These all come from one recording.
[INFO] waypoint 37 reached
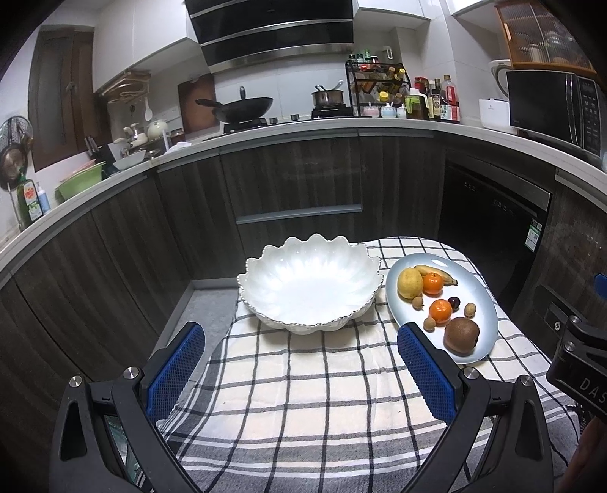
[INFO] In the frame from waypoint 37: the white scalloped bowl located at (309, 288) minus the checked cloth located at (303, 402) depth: 0.215m
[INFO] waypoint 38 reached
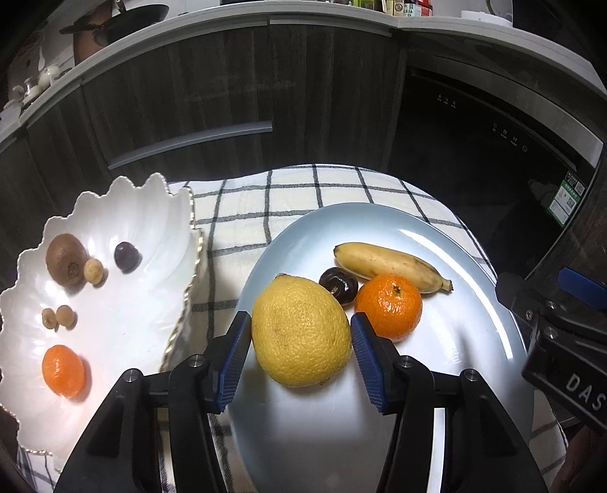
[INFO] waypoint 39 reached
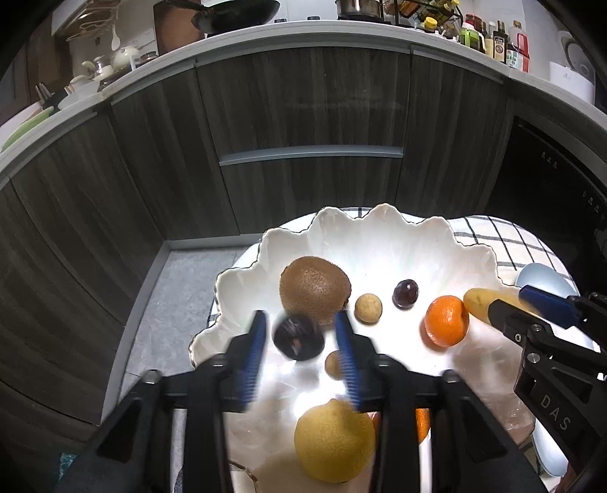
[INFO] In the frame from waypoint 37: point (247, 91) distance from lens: 1.193m
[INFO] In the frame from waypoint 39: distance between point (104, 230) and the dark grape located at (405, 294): 0.857m
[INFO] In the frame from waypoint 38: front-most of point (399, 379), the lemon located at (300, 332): Point (399, 379)
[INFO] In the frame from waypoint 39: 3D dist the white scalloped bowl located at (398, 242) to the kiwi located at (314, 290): 0.117m
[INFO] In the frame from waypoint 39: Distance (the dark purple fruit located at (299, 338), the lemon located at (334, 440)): 0.068m
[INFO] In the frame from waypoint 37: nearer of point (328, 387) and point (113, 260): Point (328, 387)
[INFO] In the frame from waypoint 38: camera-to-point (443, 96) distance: 0.393m
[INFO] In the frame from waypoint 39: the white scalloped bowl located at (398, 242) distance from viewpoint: 0.239m
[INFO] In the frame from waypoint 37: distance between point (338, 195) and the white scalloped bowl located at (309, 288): 0.622m
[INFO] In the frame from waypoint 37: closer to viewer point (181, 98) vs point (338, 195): Point (338, 195)
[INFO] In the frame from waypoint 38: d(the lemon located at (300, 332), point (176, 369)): 0.057m
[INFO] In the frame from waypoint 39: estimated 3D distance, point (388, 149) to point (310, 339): 0.706m
